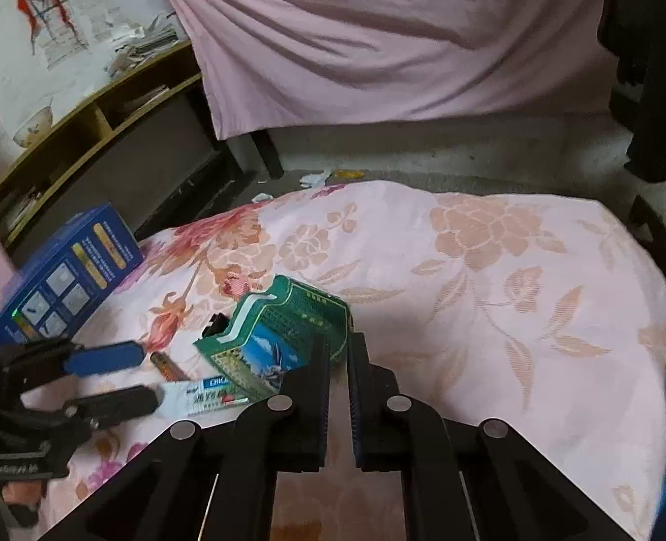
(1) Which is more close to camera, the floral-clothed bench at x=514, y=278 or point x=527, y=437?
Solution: point x=527, y=437
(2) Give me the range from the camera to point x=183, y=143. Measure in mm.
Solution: 1212
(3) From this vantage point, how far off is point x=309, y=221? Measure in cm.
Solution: 21.0
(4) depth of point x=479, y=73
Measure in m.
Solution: 0.612
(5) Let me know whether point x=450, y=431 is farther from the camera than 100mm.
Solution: no
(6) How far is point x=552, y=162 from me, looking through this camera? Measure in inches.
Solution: 29.1
